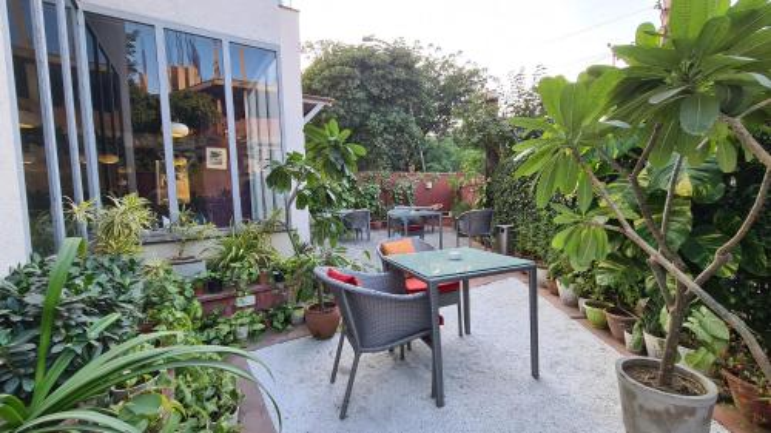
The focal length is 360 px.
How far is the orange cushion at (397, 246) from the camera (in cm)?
350.2
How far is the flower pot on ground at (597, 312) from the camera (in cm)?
341.8
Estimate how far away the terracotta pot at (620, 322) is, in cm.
315.7
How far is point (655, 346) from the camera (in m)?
2.684
